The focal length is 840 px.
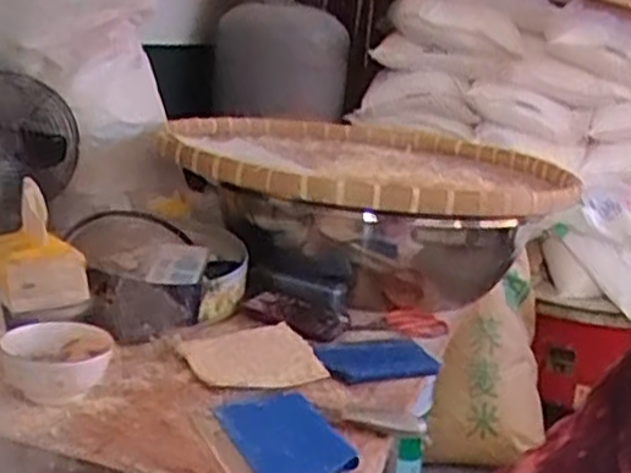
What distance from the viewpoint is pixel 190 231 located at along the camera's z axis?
1.362m

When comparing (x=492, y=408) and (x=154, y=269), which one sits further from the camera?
(x=492, y=408)

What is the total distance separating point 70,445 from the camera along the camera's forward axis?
2.720 ft

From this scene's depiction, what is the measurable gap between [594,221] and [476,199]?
0.983 meters

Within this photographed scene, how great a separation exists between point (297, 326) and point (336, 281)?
0.343 feet

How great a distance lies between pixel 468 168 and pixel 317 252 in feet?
1.276

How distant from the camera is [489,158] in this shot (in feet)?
5.144

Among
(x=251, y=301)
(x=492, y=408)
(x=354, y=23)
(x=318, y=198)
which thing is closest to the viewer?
(x=318, y=198)

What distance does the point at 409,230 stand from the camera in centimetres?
124.9

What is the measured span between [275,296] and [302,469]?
1.377 feet

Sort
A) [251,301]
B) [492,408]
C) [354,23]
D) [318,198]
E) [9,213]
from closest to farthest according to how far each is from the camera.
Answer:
1. [318,198]
2. [251,301]
3. [9,213]
4. [492,408]
5. [354,23]

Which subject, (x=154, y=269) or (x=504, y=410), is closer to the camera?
(x=154, y=269)

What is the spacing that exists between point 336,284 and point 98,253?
14.67 inches

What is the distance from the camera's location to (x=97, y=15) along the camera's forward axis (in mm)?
1251

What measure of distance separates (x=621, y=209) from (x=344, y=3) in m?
0.841

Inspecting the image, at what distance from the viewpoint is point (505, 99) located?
2059 mm

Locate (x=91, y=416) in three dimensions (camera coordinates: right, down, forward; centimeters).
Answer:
(-23.6, 18.9, 88.3)

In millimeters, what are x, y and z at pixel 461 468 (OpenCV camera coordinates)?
(328, 522, 1883)

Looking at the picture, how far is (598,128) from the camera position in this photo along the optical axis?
2023mm

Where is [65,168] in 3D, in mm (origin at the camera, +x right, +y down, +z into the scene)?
(-381, -104, 1276)

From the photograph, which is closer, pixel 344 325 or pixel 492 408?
pixel 344 325

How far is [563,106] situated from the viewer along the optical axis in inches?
83.38

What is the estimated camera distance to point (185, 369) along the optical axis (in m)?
1.011
